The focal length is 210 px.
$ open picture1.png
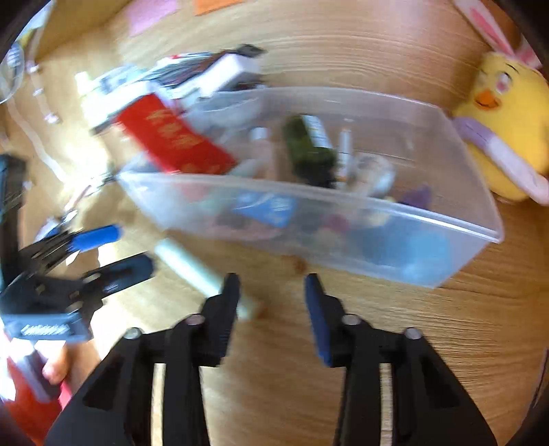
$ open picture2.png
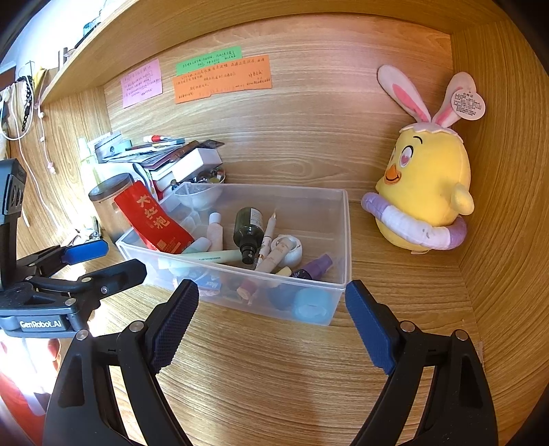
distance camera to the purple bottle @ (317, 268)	23.0 centimetres.
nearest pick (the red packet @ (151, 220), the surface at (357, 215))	The red packet @ (151, 220).
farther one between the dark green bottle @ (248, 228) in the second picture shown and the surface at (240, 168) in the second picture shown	The surface at (240, 168) in the second picture shown.
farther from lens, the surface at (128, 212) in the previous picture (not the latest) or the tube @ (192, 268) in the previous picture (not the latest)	The surface at (128, 212) in the previous picture (not the latest).
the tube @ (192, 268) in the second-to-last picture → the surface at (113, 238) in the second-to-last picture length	10.7 centimetres.
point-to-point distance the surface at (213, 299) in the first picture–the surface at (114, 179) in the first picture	36.6 centimetres.
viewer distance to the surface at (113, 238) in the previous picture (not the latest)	17.5 centimetres.
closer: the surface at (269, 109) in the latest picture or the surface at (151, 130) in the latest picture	The surface at (269, 109) in the latest picture.
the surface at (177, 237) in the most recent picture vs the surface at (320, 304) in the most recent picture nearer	The surface at (320, 304) in the most recent picture.
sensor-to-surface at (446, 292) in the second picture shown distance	19.1 centimetres.
